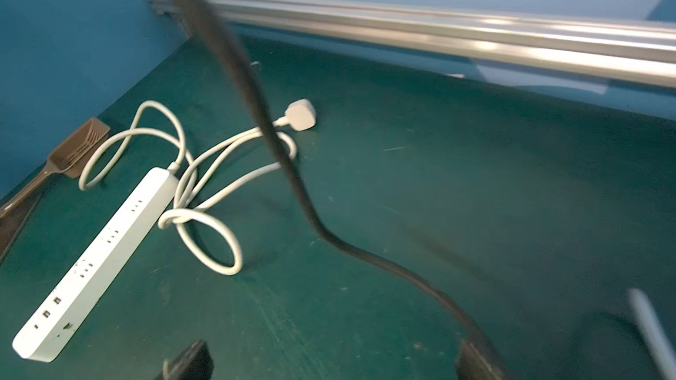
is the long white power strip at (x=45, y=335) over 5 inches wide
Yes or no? no
